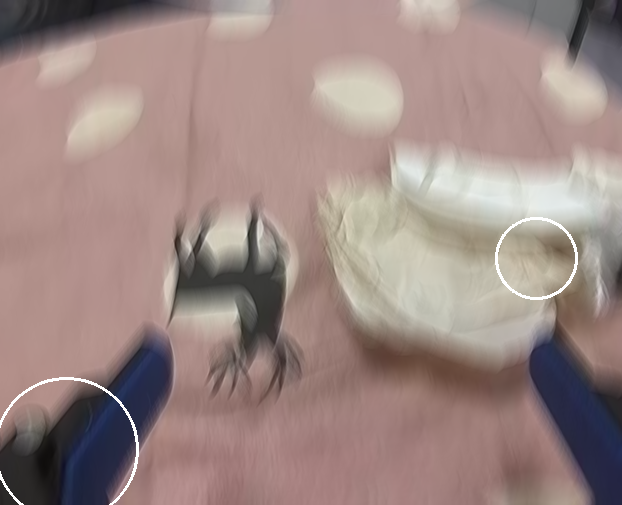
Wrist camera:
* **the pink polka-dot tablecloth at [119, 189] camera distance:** 26 cm
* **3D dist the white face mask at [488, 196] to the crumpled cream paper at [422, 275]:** 6 cm
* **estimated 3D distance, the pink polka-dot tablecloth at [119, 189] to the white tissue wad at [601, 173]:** 31 cm
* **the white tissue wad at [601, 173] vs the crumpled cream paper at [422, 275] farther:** The white tissue wad
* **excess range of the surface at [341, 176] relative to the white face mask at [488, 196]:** 5 cm
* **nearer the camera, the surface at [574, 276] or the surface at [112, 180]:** The surface at [574, 276]
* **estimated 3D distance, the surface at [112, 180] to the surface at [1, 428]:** 17 cm
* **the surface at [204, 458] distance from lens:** 15 cm
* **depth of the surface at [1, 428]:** 16 cm
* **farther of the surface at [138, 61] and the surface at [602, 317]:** The surface at [138, 61]
